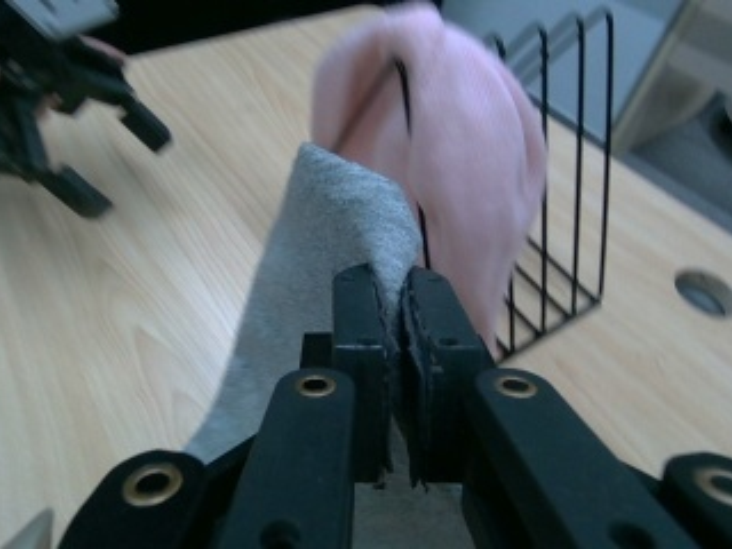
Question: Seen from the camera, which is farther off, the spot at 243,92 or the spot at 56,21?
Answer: spot at 243,92

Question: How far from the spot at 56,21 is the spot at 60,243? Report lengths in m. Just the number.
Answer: 0.160

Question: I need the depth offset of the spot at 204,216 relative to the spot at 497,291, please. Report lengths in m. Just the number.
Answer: 0.130

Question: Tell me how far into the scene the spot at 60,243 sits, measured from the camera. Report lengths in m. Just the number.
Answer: 0.363

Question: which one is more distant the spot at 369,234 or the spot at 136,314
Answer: spot at 136,314

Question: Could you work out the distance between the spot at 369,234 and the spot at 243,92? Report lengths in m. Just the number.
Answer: 0.468

